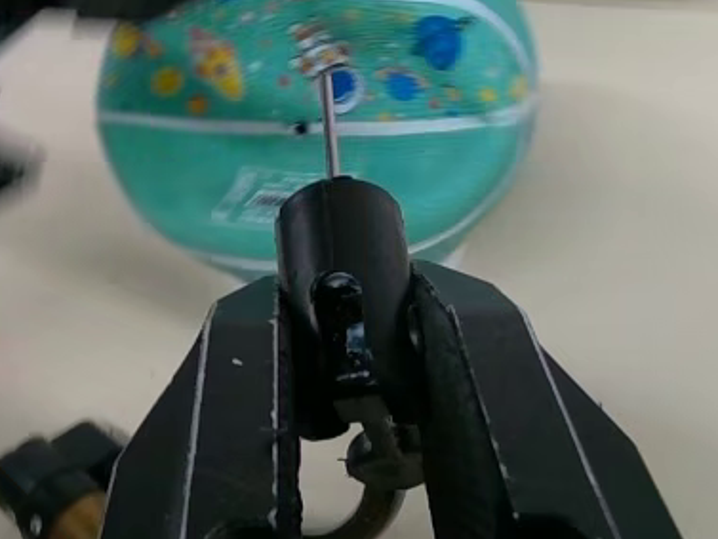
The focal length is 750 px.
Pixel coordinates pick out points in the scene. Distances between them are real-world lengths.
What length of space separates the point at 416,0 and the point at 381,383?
18.9cm

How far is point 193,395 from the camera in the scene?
0.069 metres

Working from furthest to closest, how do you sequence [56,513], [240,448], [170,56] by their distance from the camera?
[170,56]
[56,513]
[240,448]

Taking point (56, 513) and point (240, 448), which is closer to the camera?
point (240, 448)

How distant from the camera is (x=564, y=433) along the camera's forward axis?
0.221 ft

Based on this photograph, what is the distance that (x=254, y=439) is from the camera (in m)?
0.065

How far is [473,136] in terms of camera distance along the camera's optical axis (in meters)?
0.255

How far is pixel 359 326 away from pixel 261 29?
0.223 meters

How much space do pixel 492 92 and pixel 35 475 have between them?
0.649 feet

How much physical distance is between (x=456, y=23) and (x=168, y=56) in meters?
0.113

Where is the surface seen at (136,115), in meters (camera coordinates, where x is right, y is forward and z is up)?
(-0.089, 0.289, 0.062)

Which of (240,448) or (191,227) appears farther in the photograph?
(191,227)

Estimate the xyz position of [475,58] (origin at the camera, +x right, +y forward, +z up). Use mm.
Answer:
(37, 247, 69)

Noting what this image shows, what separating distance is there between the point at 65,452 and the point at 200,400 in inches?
8.31

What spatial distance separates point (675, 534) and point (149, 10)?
0.568 ft

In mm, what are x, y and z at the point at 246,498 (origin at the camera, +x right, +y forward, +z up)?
(-9, 60, -19)

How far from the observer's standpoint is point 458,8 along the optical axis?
242 mm

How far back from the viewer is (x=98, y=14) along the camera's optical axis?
0.636 feet

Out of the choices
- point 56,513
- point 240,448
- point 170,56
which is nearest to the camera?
point 240,448

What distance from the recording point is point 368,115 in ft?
0.922

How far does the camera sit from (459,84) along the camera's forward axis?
251 mm

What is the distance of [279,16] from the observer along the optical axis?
0.897 feet
